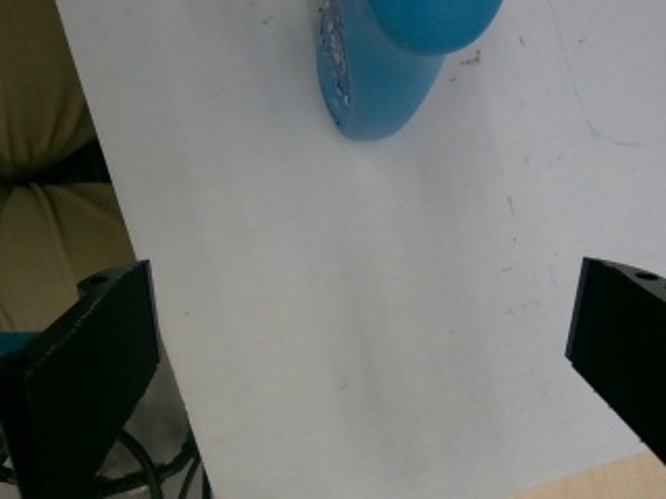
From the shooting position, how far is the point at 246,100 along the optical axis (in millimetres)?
278

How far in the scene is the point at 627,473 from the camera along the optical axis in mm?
298

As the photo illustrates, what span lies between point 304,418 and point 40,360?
241mm

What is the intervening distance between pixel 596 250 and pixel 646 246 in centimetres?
3.3

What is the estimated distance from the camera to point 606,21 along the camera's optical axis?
0.962ft

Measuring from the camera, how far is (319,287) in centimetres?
28.2

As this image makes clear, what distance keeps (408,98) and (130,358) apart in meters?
0.171

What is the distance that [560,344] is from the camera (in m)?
0.293

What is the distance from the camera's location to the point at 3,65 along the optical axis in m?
0.387

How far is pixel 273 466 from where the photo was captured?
28.0 cm

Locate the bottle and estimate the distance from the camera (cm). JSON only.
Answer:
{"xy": [394, 63], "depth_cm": 17.0}

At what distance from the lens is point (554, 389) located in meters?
0.294

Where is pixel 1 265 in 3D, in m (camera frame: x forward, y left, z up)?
(0.374, 0.287, -0.013)

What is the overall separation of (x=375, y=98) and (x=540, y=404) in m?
0.220

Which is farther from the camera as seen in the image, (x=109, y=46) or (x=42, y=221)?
(x=42, y=221)

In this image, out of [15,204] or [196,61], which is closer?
[196,61]

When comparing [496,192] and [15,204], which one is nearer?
[496,192]

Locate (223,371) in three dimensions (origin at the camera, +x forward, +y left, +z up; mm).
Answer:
(278, 68, -76)
